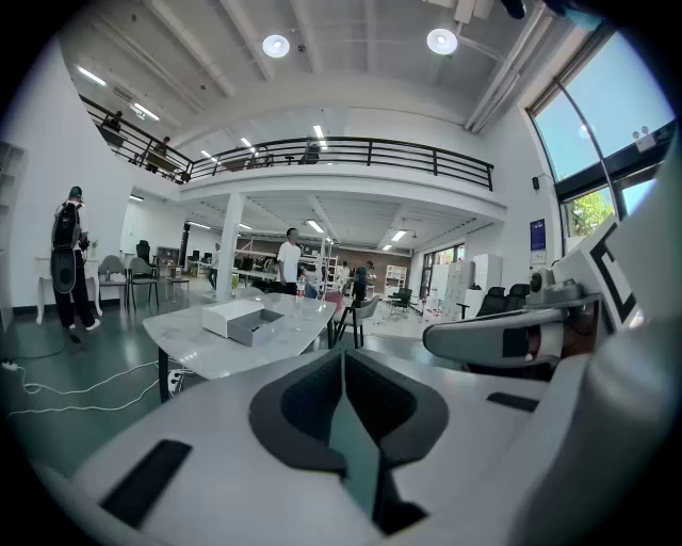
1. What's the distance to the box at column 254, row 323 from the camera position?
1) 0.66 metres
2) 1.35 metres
1
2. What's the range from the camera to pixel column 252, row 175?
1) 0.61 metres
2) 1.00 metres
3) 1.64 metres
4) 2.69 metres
4
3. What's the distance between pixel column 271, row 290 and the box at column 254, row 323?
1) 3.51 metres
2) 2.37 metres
2
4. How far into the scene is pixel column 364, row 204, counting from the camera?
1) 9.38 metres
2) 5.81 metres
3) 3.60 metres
3
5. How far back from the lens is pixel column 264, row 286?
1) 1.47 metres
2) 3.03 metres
2
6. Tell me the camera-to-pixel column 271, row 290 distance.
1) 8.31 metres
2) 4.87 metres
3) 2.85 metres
3
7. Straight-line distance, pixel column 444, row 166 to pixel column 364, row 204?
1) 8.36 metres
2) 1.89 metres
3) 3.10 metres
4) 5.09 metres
2
